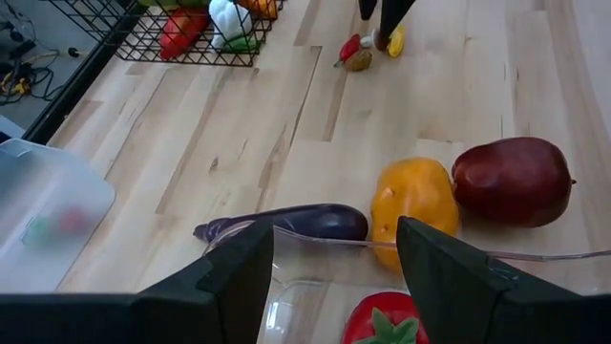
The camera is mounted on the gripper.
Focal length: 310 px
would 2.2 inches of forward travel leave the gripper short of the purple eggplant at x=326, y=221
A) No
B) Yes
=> B) Yes
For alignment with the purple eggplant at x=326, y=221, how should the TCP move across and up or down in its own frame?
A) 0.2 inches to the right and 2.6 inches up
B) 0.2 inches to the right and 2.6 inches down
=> B) 0.2 inches to the right and 2.6 inches down
